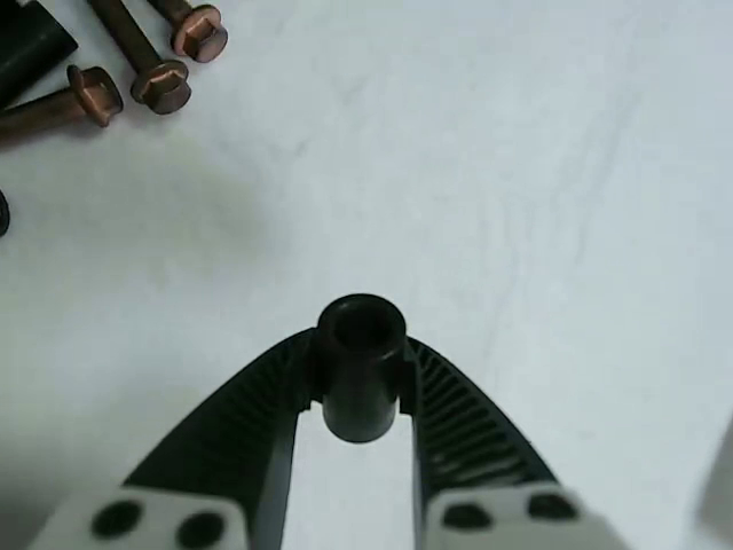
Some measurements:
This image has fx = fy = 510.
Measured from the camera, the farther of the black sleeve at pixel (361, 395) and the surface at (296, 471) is the surface at (296, 471).
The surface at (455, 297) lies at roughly 20 cm from the camera.
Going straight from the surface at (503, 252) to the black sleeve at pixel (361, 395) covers 11 cm.
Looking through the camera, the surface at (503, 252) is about 21 cm away.
